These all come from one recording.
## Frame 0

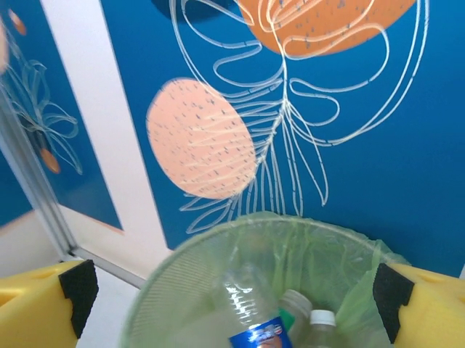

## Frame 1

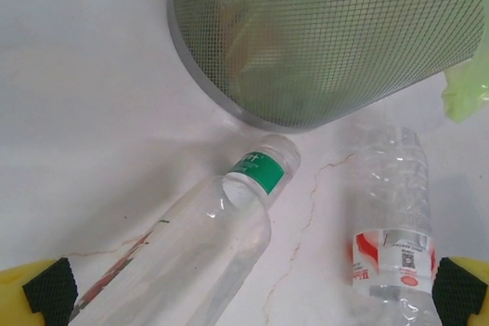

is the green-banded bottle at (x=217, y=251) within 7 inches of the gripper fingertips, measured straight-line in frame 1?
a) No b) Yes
b
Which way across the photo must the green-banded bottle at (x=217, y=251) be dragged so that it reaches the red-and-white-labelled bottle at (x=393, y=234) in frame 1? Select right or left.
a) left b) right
b
